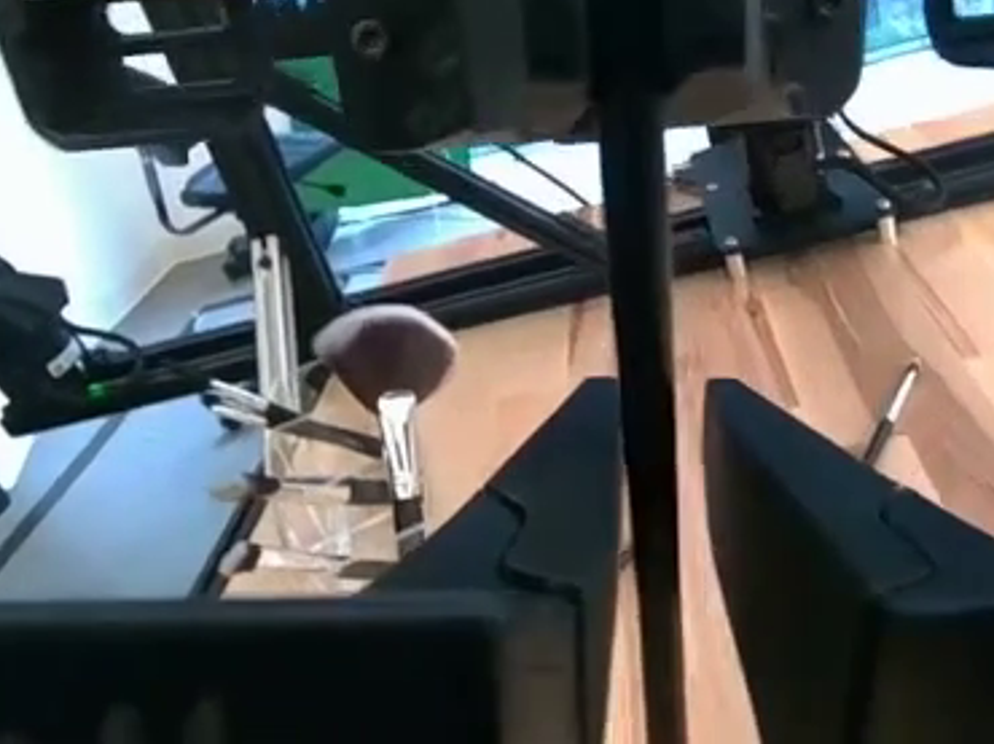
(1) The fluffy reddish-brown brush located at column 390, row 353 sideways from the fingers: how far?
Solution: 9.6 centimeters left
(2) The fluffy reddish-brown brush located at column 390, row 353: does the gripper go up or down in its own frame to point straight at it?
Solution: Down
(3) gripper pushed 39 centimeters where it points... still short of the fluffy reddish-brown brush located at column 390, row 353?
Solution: No
